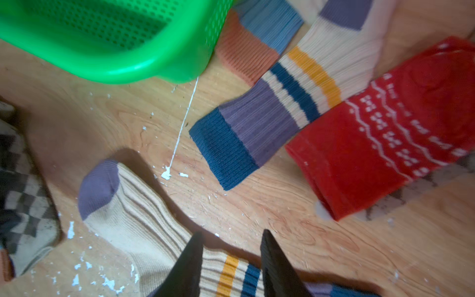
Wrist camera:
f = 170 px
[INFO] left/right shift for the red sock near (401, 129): right by 0.143 m
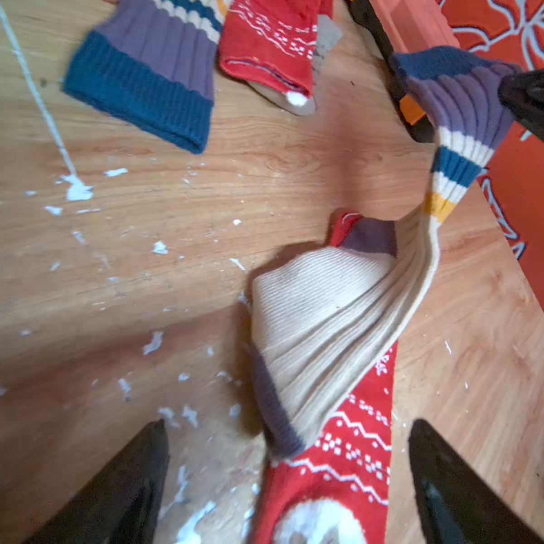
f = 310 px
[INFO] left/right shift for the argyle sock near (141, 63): left by 0.083 m
